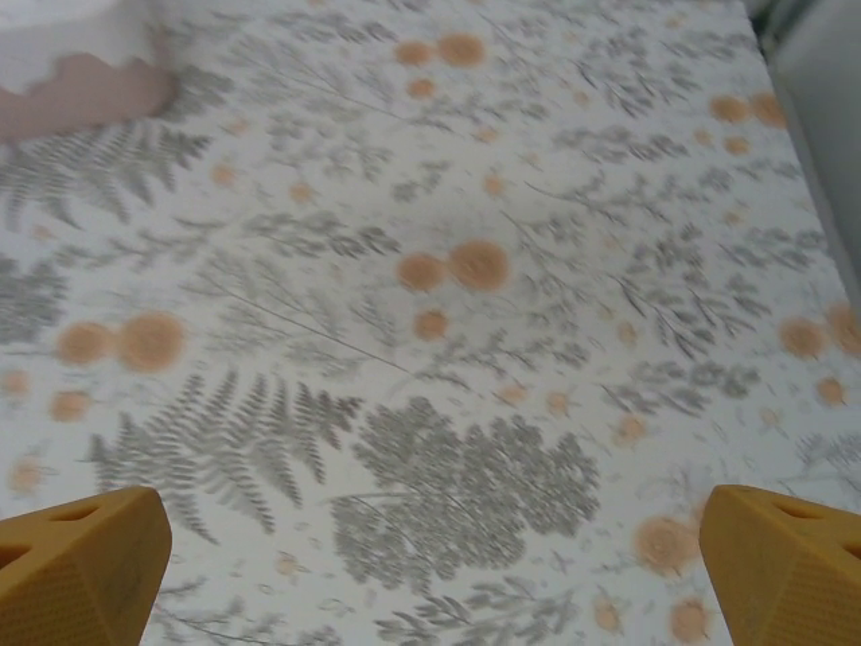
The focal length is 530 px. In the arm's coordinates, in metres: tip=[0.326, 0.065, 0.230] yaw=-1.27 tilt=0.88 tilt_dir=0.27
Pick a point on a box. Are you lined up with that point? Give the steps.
Box: at (74, 67)
Where the gripper would land if lowered vertically: (420, 543)
Gap right in the image ≈ -0.225 m
Gap up in the image ≈ 0.279 m
Image right, in the arm's axes = (cos(yaw), sin(yaw)) = (cos(-1.27), sin(-1.27)) = (0.296, -0.955)
Image up, in the arm's axes = (-sin(yaw), cos(yaw)) = (0.955, 0.296)
Move = gap right × image right + gap up × image up = -0.225 × (0.296, -0.955) + 0.279 × (0.955, 0.296) = (0.200, 0.297) m
Target = tip + move = (0.326, 0.065) + (0.200, 0.297) = (0.526, 0.362) m
Distance to move = √(0.200² + 0.297²) = 0.358 m
Lined up (within 0.02 m)? 0.358 ≥ 0.02, so no
